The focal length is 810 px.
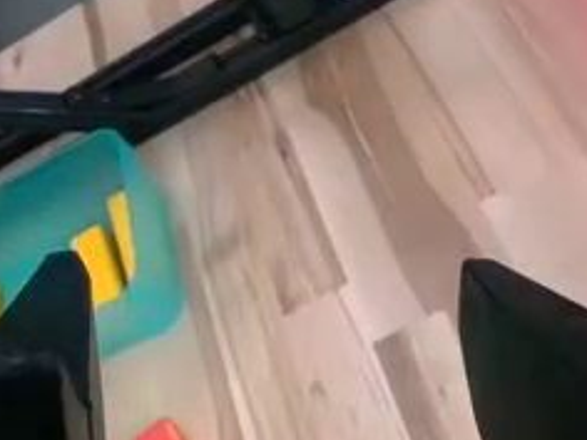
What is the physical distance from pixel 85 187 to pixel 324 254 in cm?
18.5

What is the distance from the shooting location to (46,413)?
50mm

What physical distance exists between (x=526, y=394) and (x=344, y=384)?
0.372 metres

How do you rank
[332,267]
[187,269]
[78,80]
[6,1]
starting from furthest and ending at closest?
1. [6,1]
2. [78,80]
3. [187,269]
4. [332,267]

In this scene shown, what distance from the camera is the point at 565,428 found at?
7.8cm

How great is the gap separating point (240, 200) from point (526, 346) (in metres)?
0.456

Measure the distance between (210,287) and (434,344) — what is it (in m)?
0.152

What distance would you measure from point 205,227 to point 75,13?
11.27 inches

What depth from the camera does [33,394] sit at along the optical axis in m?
0.049

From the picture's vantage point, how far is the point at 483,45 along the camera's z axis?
0.507m

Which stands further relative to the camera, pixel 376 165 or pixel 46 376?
pixel 376 165

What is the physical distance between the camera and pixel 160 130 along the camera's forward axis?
593 millimetres

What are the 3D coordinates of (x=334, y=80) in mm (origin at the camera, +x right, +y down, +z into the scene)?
(28, -96, 547)

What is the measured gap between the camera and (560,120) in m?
0.463

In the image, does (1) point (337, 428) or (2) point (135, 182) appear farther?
(2) point (135, 182)

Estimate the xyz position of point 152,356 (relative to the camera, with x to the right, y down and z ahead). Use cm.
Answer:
(-8.8, 8.4, 51.3)

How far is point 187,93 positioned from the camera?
57.5cm

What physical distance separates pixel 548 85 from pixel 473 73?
0.159ft

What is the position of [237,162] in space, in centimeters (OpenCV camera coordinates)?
(-3.9, -4.0, 55.2)

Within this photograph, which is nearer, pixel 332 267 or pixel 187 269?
pixel 332 267

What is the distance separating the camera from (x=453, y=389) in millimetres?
425

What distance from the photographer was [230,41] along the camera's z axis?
603mm

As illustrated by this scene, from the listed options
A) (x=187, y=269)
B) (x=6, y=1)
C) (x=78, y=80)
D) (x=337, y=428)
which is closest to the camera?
(x=337, y=428)
